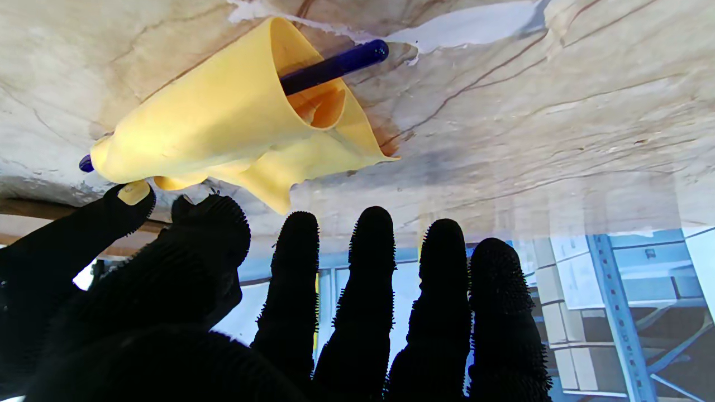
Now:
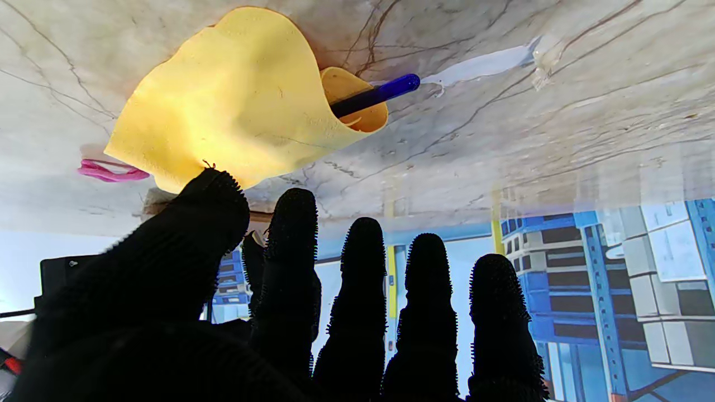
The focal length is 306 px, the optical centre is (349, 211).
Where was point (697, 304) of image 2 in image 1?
[598, 330]
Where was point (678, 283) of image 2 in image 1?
[582, 311]
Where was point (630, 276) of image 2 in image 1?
[542, 303]
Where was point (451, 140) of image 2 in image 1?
[405, 141]
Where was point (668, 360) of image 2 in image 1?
[576, 386]
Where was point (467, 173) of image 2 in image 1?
[411, 189]
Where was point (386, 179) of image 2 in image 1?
[320, 188]
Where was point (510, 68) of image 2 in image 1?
[504, 38]
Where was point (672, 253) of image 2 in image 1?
[576, 282]
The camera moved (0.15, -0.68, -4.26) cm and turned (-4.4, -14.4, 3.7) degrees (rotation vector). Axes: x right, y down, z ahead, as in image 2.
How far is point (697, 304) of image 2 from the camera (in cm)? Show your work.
In image 1: (598, 330)
Lens distortion: too large to triangulate
Depth by eye: about 30.3 cm
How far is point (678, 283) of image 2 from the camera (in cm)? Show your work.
In image 1: (582, 311)
Lens distortion: too large to triangulate
Depth by eye: about 31.7 cm
